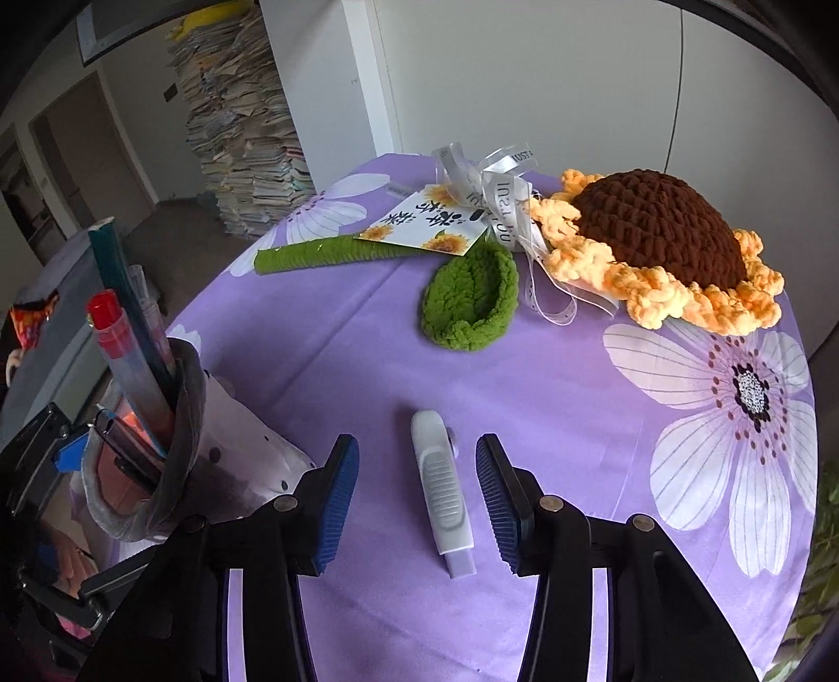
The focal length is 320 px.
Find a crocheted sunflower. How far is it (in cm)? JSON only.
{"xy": [656, 242], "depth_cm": 13.6}
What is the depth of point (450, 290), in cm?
20.8
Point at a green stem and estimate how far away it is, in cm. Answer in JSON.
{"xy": [320, 255], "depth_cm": 24.4}
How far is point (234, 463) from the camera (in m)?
0.086
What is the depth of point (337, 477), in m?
0.090
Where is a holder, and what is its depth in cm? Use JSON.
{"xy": [179, 420], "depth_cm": 6.8}
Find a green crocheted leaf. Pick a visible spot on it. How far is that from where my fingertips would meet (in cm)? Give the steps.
Where the fingertips would meet: at (419, 447), depth: about 12.9 cm
Green crocheted leaf: at (472, 305), depth: about 19.0 cm
Forward = object depth - fingertip depth = 19.0 - 12.9 = 6.1 cm
Right of the fingertips: about 3.2 cm
Down from the fingertips: about -6.8 cm
Total distance = sqrt(forward^2 + right^2 + down^2) = sqrt(6.1^2 + 3.2^2 + (-6.8)^2) = 9.7 cm
